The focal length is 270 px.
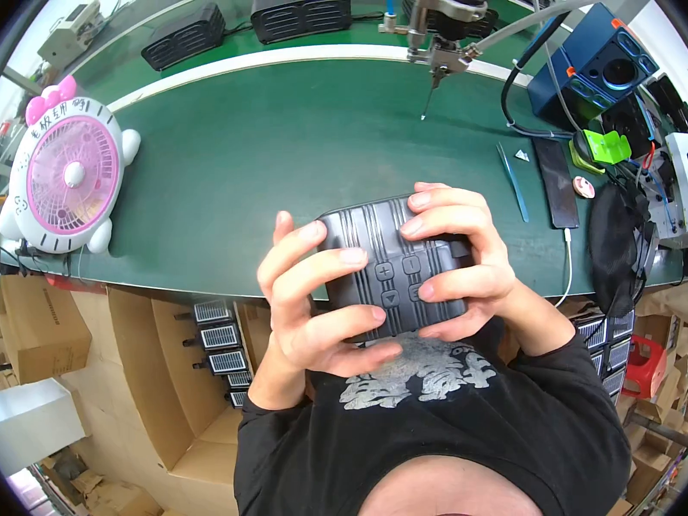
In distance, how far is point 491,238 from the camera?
145 mm

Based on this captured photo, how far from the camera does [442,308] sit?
15.5 centimetres

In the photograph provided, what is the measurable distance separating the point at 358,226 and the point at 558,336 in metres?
0.289

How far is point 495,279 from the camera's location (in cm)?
13.2

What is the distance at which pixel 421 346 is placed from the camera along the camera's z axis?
379 millimetres

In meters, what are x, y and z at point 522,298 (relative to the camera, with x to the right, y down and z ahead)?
(0.190, 0.043, 0.233)

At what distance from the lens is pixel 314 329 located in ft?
0.431

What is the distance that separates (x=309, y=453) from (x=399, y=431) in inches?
3.55

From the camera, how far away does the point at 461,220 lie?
139 mm

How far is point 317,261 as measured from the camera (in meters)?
0.129

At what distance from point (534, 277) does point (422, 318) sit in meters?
0.293

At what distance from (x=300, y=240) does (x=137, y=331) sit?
0.745 meters

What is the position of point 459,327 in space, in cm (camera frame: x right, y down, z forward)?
(7.9, 4.7, 16.5)

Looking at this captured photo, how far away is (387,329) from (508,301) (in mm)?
153

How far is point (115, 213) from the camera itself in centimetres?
35.8

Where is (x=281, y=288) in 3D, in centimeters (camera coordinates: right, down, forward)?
(-3.3, 1.6, 13.7)

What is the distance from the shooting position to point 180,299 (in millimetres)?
804

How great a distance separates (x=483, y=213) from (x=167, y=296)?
0.925 metres
